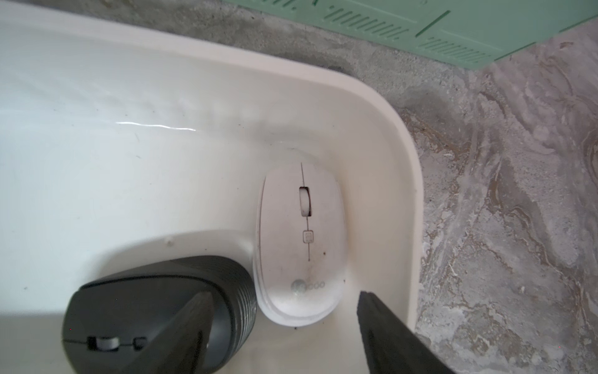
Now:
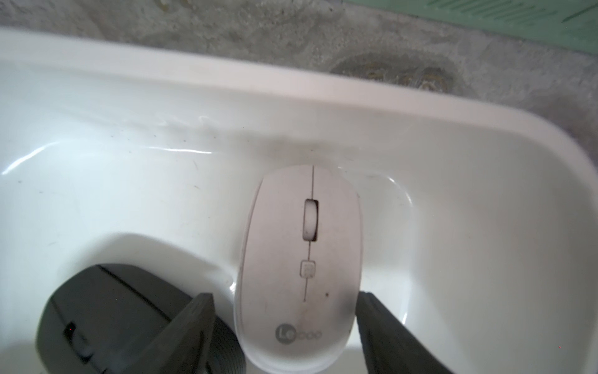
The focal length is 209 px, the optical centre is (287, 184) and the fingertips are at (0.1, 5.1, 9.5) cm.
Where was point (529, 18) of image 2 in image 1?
[394, 33]
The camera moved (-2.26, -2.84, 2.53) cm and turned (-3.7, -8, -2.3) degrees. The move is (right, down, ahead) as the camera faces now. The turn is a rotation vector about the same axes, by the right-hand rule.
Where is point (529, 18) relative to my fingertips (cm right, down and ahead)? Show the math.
Match in image 1: (394, 33)
Lens distortion: small
Without the rotation = (394, 33) rotated by (3.7, 8, 2.3) degrees = (449, 1)
Parallax in x = 449 - 529 = -80 px
Pixels from centre = 449 - 287 = 162 px
Depth = (focal length * move right - pixels from centre * move ahead) / parallax = (209 * (-2.26) - 162 * 2.53) / (-80) = (-472.34 - 409.86) / (-80) = -882.2 / (-80) = 11.0 cm
Right of the camera ≈ 12.8 cm
Down from the camera ≈ -8.1 cm
Offset = (right, down, depth) - fingertips = (12.8, -8.1, 11.0) - (0.1, 5.1, 9.5) = (12.7, -13.2, 1.5) cm
Would closing now pinch that exact spot? no
